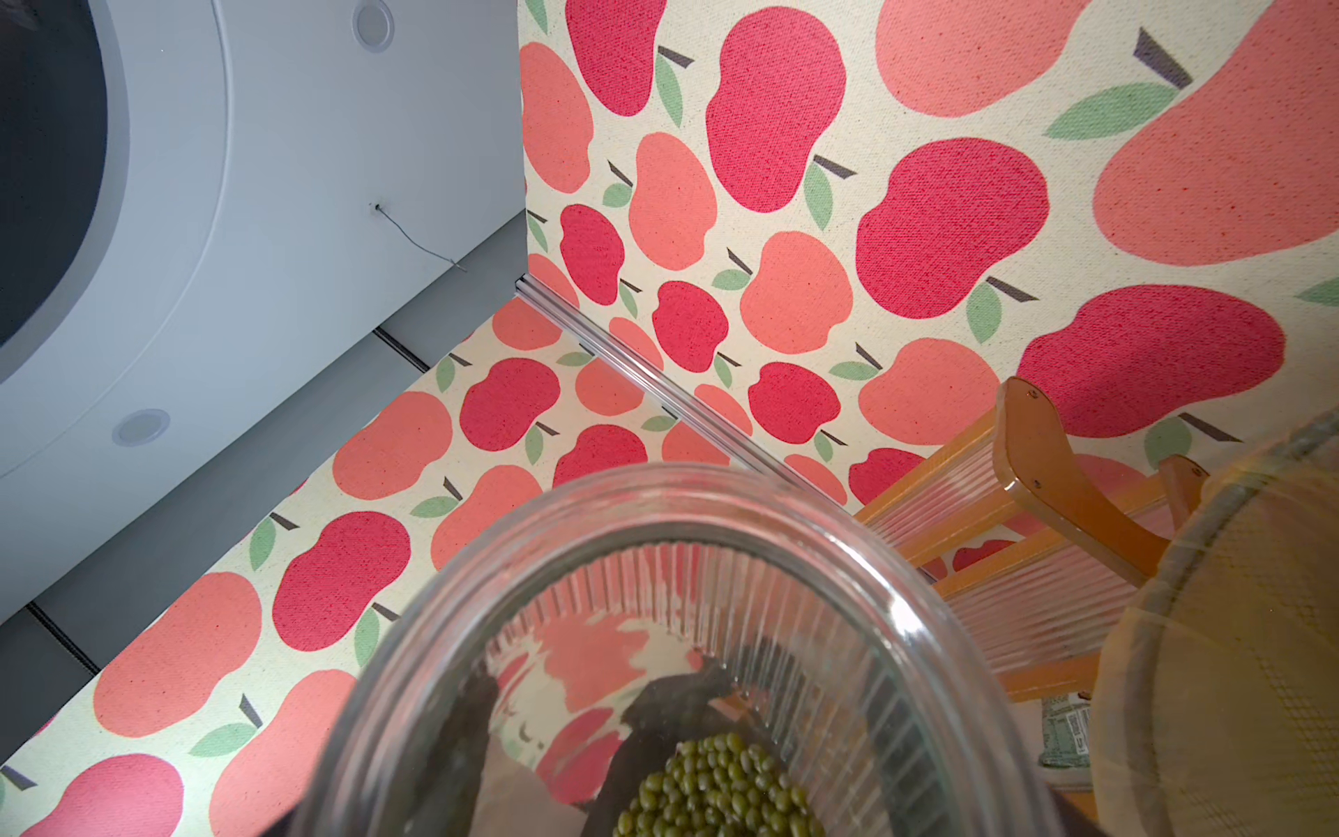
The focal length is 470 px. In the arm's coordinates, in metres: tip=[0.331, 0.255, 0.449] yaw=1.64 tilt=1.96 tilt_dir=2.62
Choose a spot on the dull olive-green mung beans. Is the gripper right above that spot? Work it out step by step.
Dull olive-green mung beans: pixel (717, 790)
Spot straight below the gripper: (744, 732)
Error right in the image ≈ -0.010 m
Error up in the image ≈ -0.002 m
Image right, in the arm's axes = (cos(yaw), sin(yaw)) = (cos(1.64), sin(1.64)) = (-0.069, 0.998)
Image up, in the arm's axes = (-sin(yaw), cos(yaw)) = (-0.998, -0.069)
Move = error right · image right + error up · image up = -0.010 · (-0.069, 0.998) + (-0.002) · (-0.998, -0.069) = (0.003, -0.010) m
New position = tip + move = (0.331, 0.255) + (0.003, -0.010) = (0.334, 0.245) m
Distance to move = √(0.003² + (-0.010)²) = 0.010 m
Lined up (within 0.02 m)? 0.010 < 0.02, so yes
